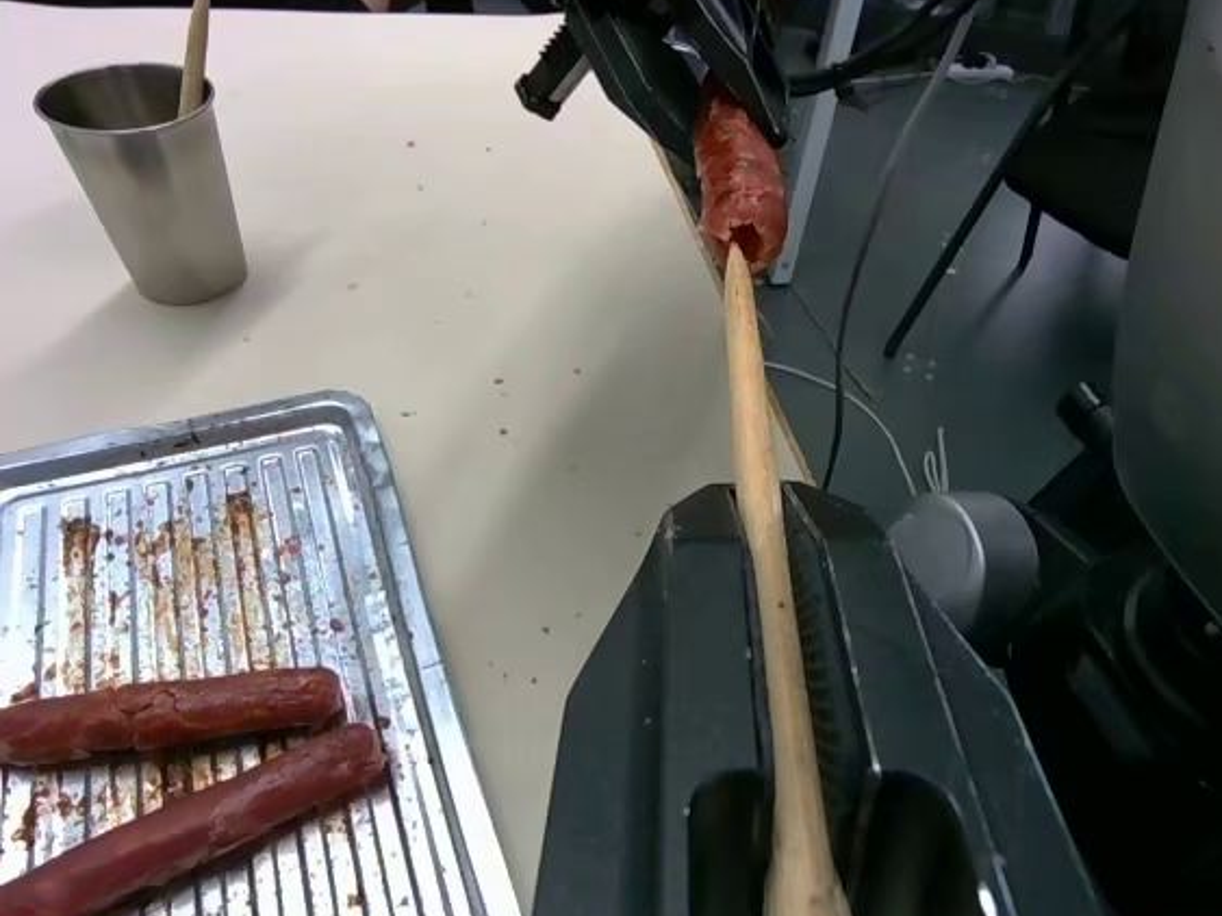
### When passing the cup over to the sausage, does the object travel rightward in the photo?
yes

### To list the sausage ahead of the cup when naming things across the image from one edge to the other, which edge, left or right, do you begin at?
right

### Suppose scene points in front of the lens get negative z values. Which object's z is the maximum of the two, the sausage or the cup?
the sausage

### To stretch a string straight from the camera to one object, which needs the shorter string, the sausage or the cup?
the sausage

